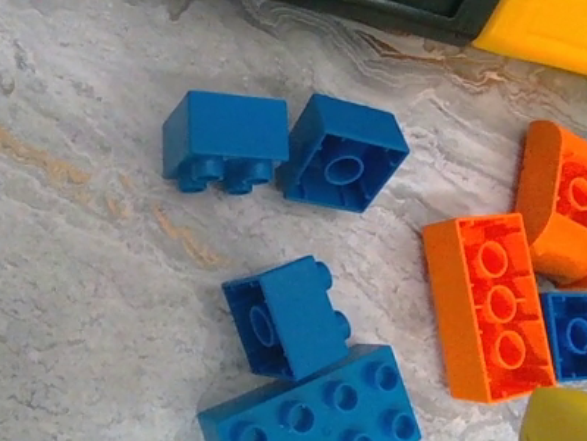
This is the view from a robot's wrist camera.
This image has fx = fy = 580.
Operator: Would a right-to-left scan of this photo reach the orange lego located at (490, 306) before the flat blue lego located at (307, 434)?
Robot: yes
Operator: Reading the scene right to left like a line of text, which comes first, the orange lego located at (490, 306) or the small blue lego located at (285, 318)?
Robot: the orange lego
